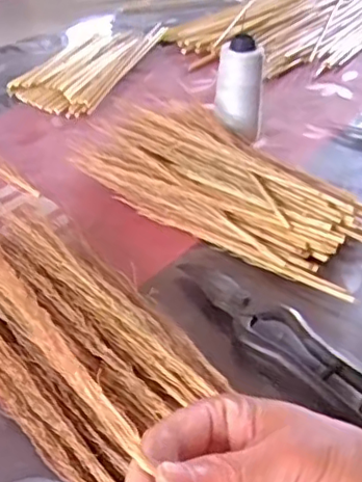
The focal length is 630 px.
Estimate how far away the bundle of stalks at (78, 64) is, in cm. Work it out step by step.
Edge pixels: (34, 106), (167, 27)
Physical span ≈ 21.2 cm
Span in the image = sqrt((167 - 34)^2 + (106 - 27)^2) = 155 px
Depth = focal length * physical span / span in the image = 630 * 21.2 / 155 = 86.2 cm
